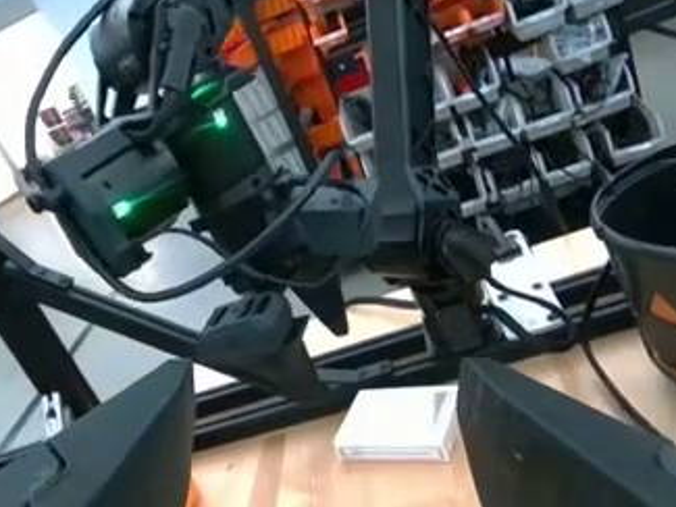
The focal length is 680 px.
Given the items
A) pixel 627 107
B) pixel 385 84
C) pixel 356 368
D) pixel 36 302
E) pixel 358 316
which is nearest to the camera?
pixel 385 84

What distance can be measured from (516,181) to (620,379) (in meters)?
1.728

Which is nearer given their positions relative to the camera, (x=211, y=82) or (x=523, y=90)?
(x=211, y=82)

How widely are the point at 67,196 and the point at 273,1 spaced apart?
2.081 metres

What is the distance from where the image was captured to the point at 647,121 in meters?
2.120

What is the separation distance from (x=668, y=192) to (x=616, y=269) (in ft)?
0.337

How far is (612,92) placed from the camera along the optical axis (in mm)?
2074

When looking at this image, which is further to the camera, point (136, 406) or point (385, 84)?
point (385, 84)

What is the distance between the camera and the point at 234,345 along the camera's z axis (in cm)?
38.4

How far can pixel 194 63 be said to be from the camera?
380mm

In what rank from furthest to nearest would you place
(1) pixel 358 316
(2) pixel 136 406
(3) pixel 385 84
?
(1) pixel 358 316, (3) pixel 385 84, (2) pixel 136 406

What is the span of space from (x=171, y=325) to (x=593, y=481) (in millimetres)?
533

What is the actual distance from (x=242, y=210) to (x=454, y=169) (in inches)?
71.49

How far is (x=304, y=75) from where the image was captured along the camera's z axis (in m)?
2.371

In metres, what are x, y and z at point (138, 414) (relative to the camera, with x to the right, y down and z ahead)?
(-0.025, 0.020, 0.079)

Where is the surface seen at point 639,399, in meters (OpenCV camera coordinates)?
(0.206, 0.102, 0.486)

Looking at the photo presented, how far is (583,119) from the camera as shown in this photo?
2.091 metres

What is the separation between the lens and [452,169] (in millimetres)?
2167

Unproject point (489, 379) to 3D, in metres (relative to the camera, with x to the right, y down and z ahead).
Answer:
(0.021, 0.018, 0.097)

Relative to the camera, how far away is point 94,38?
394 millimetres

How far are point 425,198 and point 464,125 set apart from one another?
167.3cm

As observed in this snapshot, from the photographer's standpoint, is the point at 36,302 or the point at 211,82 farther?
the point at 36,302

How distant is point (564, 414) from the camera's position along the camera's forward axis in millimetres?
85
